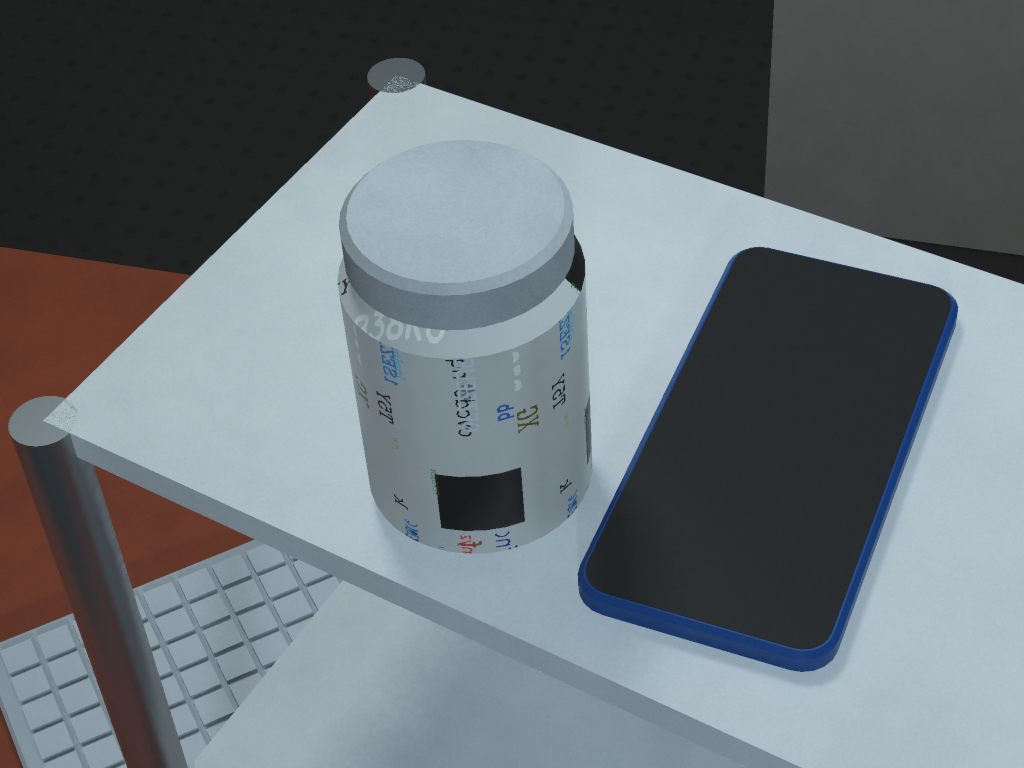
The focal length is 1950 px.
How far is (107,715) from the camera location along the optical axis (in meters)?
0.95

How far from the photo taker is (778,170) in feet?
7.75

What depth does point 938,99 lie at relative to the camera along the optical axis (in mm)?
2228

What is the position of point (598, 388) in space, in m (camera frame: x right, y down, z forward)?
(0.025, 0.001, 0.553)

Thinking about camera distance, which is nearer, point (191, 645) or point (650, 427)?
point (650, 427)

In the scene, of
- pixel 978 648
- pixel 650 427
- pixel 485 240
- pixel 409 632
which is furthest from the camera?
pixel 409 632

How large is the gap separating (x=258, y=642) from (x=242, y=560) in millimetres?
55

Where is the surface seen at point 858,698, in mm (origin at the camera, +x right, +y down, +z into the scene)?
(85, 77, 475)

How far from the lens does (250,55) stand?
2.73 m

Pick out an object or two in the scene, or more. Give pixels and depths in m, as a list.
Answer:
- jar (468, 344): 0.454 m

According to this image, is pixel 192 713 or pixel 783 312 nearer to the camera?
pixel 783 312

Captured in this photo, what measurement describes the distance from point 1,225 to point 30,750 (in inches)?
65.46

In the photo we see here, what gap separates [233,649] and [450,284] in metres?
0.57

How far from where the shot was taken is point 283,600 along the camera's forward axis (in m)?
0.99

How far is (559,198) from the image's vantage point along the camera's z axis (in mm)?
461

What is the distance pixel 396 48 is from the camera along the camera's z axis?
107.33 inches

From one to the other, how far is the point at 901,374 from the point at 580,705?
8.94 inches

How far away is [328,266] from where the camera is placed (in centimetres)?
59.5
